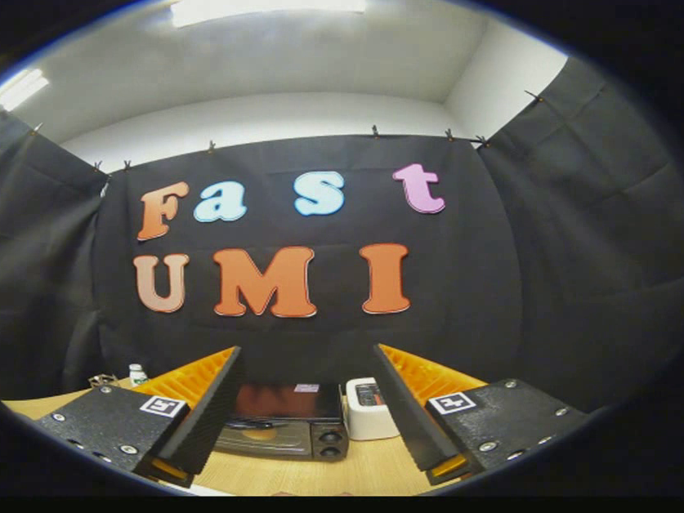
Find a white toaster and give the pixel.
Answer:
(368,409)

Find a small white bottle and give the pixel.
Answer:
(138,374)

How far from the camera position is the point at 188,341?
2.931 ft

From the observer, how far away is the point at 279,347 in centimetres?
89.4

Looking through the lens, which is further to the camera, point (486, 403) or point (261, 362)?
point (261, 362)

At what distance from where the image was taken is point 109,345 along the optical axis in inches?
34.74

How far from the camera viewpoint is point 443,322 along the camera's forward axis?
920mm

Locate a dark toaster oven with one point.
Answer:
[285, 426]

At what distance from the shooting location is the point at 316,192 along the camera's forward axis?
3.233 feet

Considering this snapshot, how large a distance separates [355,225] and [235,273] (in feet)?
1.584

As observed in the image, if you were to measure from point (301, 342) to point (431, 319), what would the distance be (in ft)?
1.573

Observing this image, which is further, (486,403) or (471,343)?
(471,343)

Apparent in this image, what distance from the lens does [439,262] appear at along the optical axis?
95.8cm

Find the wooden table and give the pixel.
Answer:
(310, 472)

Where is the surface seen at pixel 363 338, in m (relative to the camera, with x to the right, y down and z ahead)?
(0.081, 0.332, 0.907)

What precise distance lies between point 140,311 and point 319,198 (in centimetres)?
99.7

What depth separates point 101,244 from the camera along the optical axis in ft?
3.141

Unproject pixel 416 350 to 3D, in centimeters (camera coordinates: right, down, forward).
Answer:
(28.1, 39.2, 90.2)

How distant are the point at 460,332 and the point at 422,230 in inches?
18.25

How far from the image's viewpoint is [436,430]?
0.065 metres
